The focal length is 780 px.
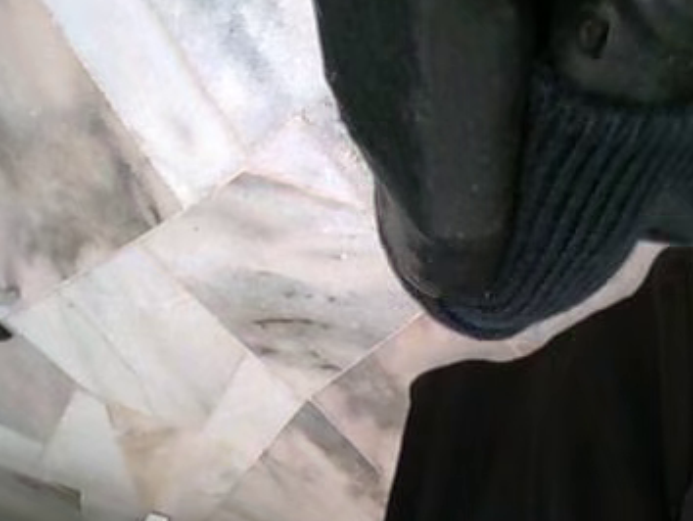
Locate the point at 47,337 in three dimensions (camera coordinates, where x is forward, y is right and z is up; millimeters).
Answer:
(1247, -448, -120)

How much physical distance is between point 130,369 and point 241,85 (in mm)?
526

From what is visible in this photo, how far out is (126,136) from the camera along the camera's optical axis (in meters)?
1.01

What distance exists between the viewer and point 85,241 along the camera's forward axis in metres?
1.12

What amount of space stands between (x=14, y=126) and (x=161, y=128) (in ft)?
0.63

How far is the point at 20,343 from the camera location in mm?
1270

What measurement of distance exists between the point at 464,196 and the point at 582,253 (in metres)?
0.01

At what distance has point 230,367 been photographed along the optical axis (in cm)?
120.3

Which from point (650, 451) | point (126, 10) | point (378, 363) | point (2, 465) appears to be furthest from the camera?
point (2, 465)

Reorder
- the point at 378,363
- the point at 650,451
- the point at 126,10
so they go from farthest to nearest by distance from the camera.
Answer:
the point at 378,363
the point at 126,10
the point at 650,451

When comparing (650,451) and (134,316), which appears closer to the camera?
(650,451)

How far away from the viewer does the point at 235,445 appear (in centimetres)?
130.9

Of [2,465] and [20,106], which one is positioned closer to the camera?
[20,106]

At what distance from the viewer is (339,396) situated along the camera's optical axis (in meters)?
1.19

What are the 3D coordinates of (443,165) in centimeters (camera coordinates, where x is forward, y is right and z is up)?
(8.5, 1.1, 1.0)

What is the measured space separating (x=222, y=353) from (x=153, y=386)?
153 millimetres

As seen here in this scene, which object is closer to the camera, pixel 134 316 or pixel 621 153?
pixel 621 153

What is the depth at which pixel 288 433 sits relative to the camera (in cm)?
126.3

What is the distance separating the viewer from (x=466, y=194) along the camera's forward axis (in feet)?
0.28

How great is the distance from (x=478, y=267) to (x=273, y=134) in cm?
89.6

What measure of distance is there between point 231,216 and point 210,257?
7.8 cm

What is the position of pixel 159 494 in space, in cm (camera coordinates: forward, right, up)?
(142.9, -33.5, -42.3)

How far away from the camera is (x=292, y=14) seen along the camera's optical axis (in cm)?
88.4
